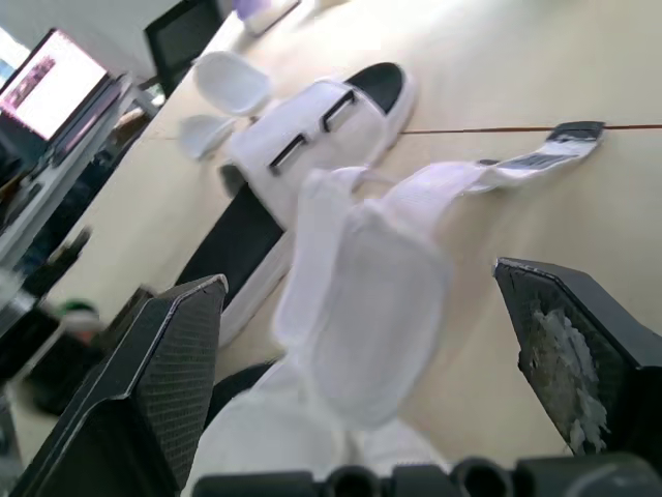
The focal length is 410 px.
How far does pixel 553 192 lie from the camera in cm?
19.1

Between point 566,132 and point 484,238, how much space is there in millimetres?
70

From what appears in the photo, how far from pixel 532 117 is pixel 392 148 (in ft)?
0.306

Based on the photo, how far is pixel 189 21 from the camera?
1004 mm

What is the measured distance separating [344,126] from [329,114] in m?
0.013

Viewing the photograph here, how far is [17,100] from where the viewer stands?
1.249m

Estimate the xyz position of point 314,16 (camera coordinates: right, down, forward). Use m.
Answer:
(-0.023, -0.309, 0.526)

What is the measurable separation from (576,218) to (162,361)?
180mm

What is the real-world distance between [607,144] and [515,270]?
14.0 centimetres

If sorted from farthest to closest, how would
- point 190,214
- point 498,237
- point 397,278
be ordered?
point 190,214
point 498,237
point 397,278

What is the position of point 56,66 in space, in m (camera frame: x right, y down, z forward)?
(-0.866, -0.578, 1.250)

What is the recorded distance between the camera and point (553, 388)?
76mm

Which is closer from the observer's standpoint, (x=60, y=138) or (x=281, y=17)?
(x=281, y=17)

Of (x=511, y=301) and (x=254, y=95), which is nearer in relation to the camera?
(x=511, y=301)

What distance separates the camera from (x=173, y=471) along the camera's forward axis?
0.218 ft

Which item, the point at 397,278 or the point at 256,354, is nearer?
the point at 397,278

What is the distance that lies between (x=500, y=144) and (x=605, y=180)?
61 millimetres

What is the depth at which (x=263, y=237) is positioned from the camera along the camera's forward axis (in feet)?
0.909

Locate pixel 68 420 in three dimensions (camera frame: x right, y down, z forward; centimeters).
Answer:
(-3.7, 2.4, 5.7)

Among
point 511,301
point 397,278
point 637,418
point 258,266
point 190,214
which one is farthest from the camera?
point 190,214

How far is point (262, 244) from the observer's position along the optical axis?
27.4cm

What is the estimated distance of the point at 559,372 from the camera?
74 millimetres

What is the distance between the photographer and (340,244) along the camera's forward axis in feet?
0.451
